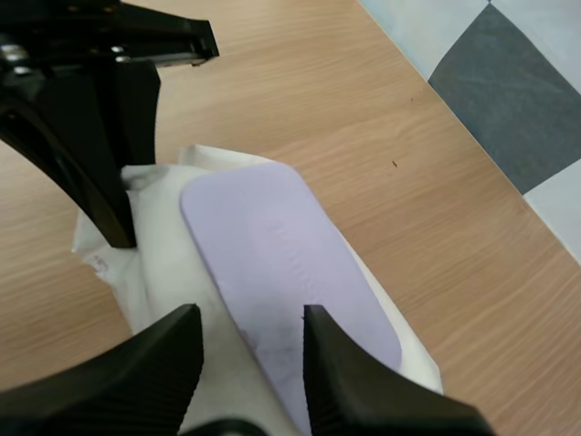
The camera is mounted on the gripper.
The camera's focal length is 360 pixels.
What distance is the spot at pixel <466, 196> from the camera at?

Estimated at 31.8 centimetres.

For the spot at pixel <317, 316> and the spot at pixel <353, 218>, which is farther from the camera?

The spot at pixel <353, 218> is further.

Distance of the spot at pixel <201, 356> from the lens?

The depth is 12.1 centimetres.

